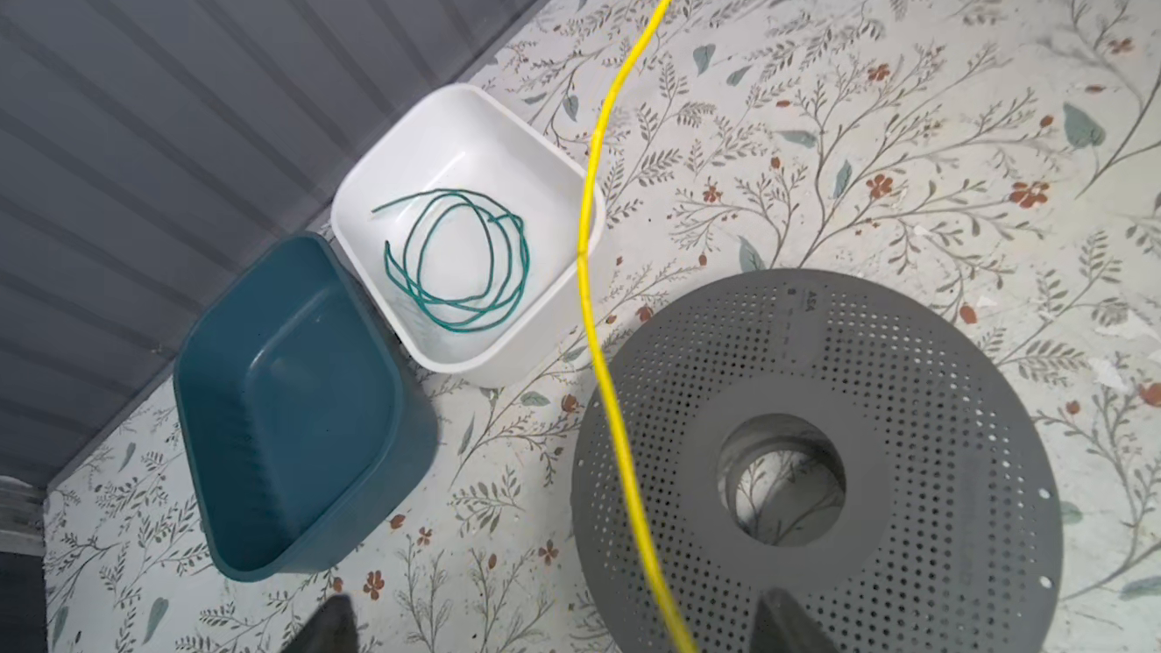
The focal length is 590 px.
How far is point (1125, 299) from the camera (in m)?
0.297
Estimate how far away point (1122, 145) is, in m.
0.329
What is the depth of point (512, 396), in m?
0.420
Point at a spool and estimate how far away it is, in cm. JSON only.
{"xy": [895, 491], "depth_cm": 24.5}
